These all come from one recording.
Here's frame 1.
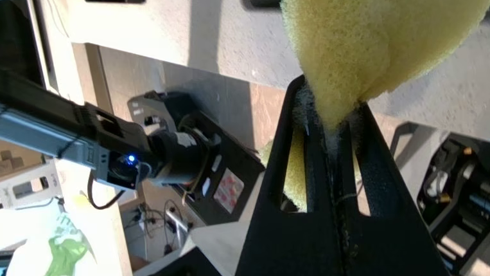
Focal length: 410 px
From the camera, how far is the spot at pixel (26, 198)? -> 6.6 ft
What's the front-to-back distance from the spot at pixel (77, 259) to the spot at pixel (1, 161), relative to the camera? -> 4.9 ft
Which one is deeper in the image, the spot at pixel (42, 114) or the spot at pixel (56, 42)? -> the spot at pixel (56, 42)
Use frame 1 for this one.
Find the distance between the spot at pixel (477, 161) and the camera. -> 3.3 ft
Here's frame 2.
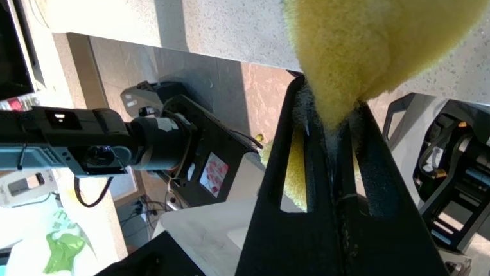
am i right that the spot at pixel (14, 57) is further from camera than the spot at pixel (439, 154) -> yep
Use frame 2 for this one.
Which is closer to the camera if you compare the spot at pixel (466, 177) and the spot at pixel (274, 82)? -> the spot at pixel (466, 177)
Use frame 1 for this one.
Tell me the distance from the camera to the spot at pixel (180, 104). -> 7.9 ft
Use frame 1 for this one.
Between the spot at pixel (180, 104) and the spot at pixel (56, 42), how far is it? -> 3.7 ft
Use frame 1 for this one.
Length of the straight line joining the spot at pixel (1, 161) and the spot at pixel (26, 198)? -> 4.5 ft
